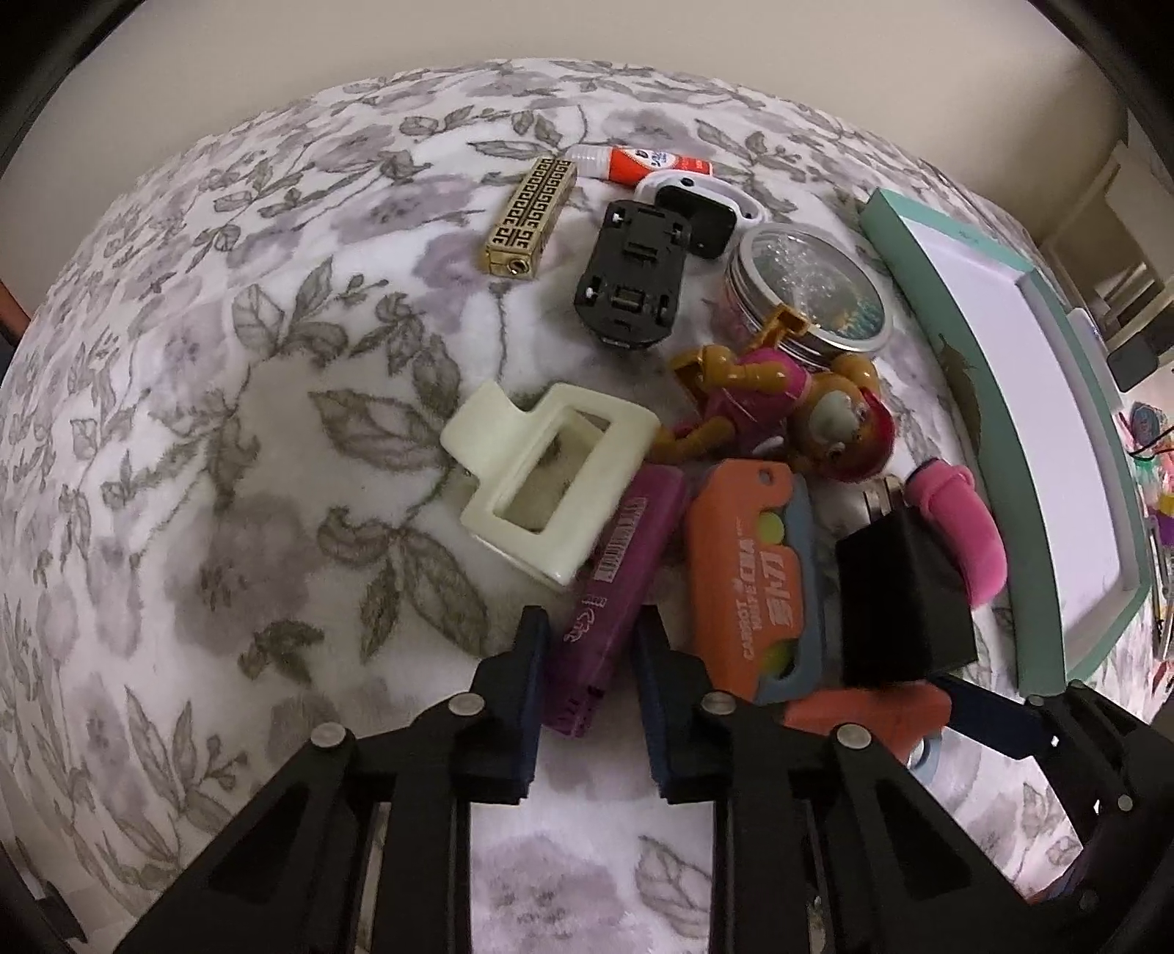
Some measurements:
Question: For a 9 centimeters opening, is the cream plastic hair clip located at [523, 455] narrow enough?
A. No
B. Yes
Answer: B. Yes

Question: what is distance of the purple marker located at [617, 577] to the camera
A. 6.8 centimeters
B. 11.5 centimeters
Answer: B. 11.5 centimeters

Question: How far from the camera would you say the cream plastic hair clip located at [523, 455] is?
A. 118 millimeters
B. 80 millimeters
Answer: A. 118 millimeters

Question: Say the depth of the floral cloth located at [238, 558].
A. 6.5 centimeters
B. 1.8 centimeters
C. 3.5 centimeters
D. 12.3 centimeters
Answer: D. 12.3 centimeters

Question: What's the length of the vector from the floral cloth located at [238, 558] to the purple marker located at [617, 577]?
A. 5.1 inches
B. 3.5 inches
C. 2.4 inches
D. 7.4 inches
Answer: A. 5.1 inches

